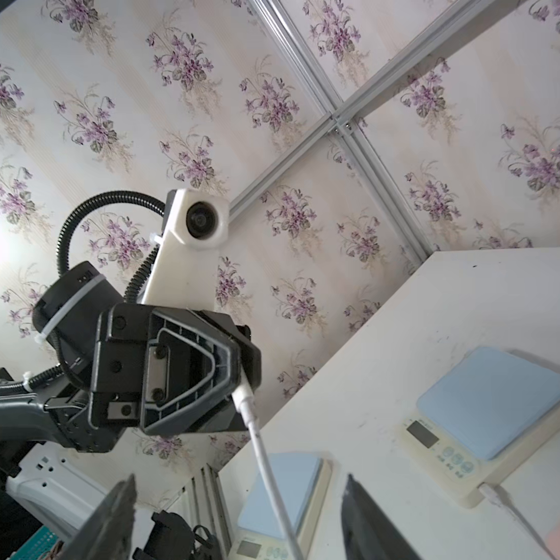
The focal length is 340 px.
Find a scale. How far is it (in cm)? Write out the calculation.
Location: (497, 406)
Endpoints: (425, 472), (541, 366)
Size in pixels = √((541 - 425)² + (472 - 366)²) = 157 px
Actual size ≈ 17.4 cm
Depth = focal length · actual size / size in pixels = 340 · 17.4 / 157 = 37.7 cm
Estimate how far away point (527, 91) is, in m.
0.490
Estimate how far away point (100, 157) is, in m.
0.707
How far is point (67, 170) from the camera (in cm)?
69.6
